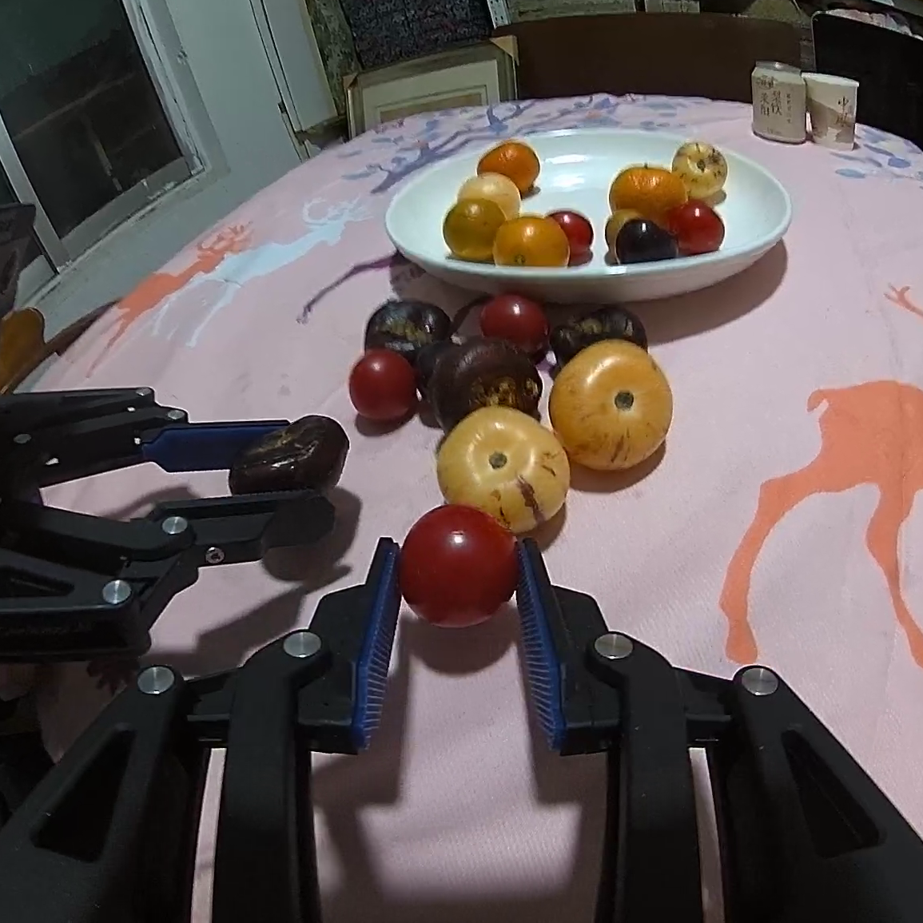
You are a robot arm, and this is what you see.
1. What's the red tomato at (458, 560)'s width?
0.028 m
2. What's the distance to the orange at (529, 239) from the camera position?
0.217 m
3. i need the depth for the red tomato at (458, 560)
0.109 m
